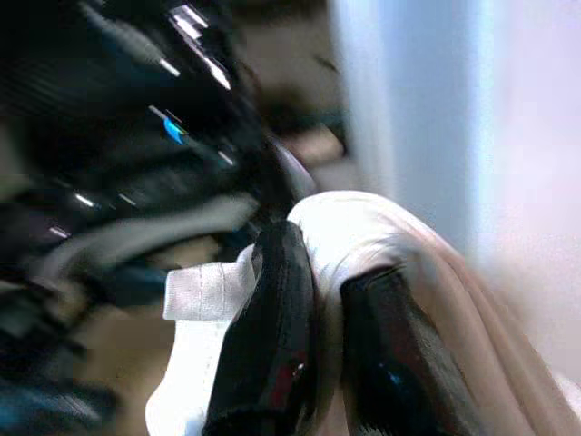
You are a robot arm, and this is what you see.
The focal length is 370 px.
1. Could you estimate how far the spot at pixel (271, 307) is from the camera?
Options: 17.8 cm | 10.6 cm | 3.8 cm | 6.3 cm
6.3 cm
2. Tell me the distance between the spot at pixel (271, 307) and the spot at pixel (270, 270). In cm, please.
0.9 cm.
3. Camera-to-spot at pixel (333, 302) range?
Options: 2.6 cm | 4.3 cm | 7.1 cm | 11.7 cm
7.1 cm
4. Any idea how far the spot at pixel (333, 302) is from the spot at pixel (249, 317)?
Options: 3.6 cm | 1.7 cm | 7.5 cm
1.7 cm
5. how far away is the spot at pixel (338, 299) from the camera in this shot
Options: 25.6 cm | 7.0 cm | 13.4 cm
7.0 cm
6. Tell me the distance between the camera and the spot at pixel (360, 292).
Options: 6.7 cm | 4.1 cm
6.7 cm
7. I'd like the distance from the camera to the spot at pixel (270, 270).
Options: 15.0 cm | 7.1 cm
7.1 cm
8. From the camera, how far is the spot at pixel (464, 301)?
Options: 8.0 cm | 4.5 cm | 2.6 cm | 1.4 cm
8.0 cm
